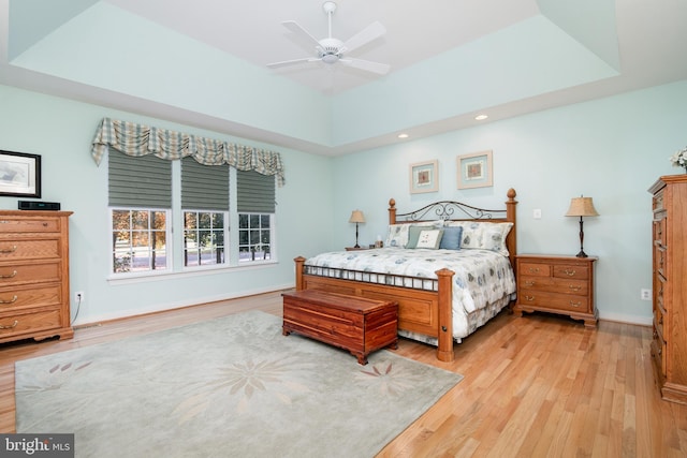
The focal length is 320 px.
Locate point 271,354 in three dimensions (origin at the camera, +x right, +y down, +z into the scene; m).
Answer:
(-0.63, 1.10, 2.83)

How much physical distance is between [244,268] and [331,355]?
9.79 feet

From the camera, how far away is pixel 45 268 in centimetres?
321

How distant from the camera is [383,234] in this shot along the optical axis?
586 centimetres

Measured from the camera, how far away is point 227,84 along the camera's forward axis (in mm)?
4312

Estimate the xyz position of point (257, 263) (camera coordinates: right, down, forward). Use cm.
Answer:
(-146, 58, 546)

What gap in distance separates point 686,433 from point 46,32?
558cm

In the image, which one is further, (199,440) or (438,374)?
(438,374)

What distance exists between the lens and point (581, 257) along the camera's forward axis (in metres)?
3.54

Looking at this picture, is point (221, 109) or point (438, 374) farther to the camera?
point (221, 109)

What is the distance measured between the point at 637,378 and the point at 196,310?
182 inches

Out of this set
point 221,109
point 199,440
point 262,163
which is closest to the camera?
point 199,440

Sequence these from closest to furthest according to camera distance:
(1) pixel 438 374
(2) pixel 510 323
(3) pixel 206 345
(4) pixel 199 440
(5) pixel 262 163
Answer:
(4) pixel 199 440, (1) pixel 438 374, (3) pixel 206 345, (2) pixel 510 323, (5) pixel 262 163

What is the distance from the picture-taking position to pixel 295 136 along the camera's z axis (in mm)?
5262

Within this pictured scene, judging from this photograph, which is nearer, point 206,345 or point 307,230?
point 206,345

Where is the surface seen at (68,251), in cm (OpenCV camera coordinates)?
(-284, 23, 333)

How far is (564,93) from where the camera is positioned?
3.65 meters

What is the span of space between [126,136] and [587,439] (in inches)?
202

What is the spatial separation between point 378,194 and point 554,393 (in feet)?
13.9

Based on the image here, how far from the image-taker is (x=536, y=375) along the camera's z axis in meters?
2.37

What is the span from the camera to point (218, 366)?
2.60m

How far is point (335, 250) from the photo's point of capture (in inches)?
264

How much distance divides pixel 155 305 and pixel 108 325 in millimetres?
612
